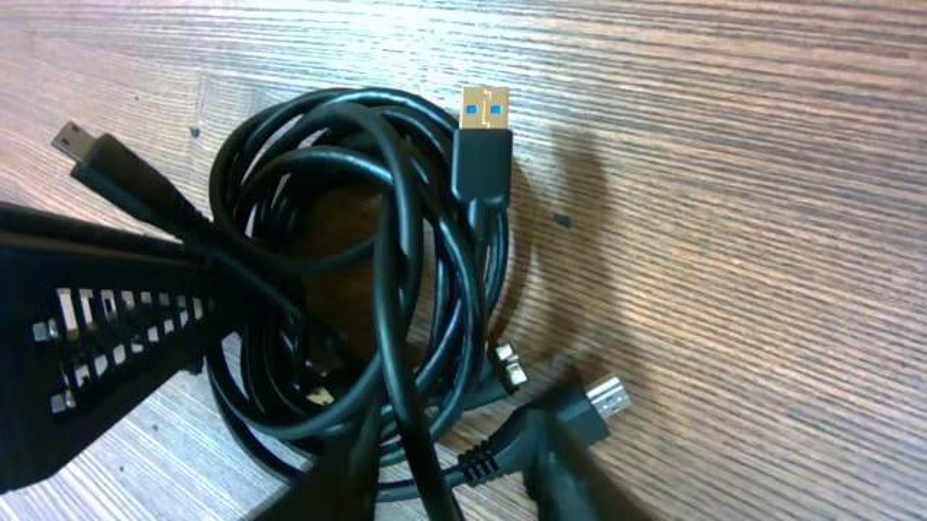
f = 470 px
### How wide do my fingers need to spread to hold the gold USB plug? Report lengths in cm. Round it. Format: JSON
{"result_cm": 1}

### I want to know how far the gold USB plug is from the camera. Report lengths in cm. Round it. Format: JSON
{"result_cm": 11}

